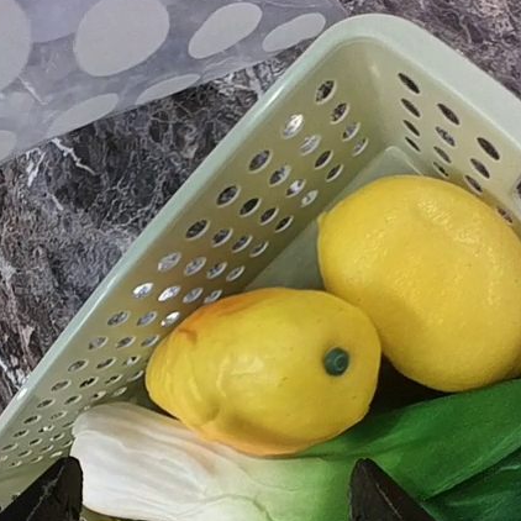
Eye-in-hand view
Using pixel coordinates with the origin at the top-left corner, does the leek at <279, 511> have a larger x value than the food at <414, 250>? no
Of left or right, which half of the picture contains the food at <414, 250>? right
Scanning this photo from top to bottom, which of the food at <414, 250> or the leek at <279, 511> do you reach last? the leek
